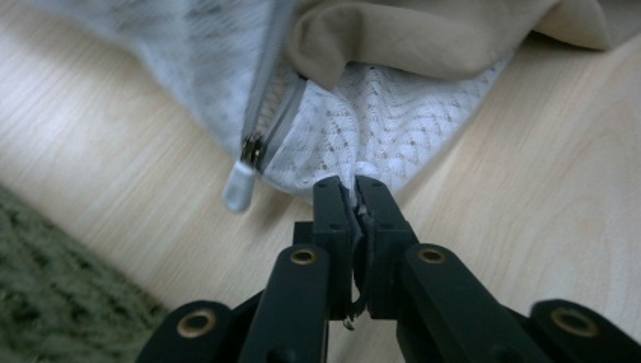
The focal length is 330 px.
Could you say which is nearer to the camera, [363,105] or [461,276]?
[461,276]

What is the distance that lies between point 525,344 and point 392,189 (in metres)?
0.062

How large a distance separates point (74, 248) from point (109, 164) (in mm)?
38

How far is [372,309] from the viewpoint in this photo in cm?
7.8

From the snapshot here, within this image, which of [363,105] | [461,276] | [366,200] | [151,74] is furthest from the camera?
[151,74]

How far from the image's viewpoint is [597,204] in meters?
0.119

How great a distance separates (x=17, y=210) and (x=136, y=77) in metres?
0.080

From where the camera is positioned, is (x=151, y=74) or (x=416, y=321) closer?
(x=416, y=321)

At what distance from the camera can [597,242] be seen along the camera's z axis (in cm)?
11.4

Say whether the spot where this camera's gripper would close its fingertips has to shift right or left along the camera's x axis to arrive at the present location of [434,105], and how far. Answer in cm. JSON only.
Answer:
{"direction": "right", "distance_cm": 3.1}

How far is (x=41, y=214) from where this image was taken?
0.143 meters

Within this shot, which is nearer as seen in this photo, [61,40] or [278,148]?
[278,148]

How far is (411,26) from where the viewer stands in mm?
111

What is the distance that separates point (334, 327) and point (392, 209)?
0.158 feet

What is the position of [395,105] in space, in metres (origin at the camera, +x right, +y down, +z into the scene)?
(0.027, -0.028, 0.120)

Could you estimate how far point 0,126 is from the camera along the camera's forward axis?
160 millimetres

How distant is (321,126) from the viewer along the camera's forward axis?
106 mm

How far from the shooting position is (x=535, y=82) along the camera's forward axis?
0.138m

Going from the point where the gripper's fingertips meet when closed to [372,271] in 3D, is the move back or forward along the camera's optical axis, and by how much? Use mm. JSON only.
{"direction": "back", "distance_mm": 37}

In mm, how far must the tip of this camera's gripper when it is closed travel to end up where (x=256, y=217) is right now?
41

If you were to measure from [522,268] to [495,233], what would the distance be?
14 millimetres

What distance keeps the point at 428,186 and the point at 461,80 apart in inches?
1.60

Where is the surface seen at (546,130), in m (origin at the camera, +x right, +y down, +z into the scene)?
(0.090, -0.020, 0.130)

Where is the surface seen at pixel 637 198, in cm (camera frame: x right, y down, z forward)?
(11.5, 0.6, 11.8)

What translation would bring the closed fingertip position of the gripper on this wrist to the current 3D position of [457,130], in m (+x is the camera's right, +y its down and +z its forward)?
(0.040, -0.026, 0.005)

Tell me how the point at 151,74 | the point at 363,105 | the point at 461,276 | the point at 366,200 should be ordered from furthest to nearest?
the point at 151,74, the point at 363,105, the point at 366,200, the point at 461,276

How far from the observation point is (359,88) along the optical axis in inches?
4.86
